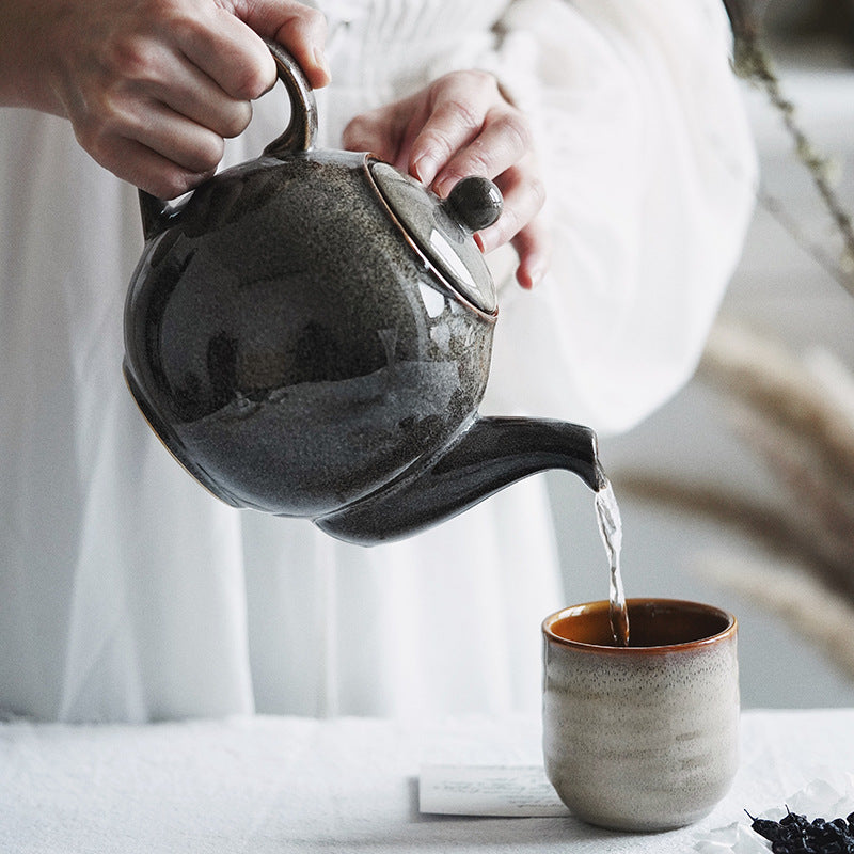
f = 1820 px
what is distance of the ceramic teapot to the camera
~679 mm
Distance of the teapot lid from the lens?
~708 mm
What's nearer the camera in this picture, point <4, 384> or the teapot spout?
The teapot spout
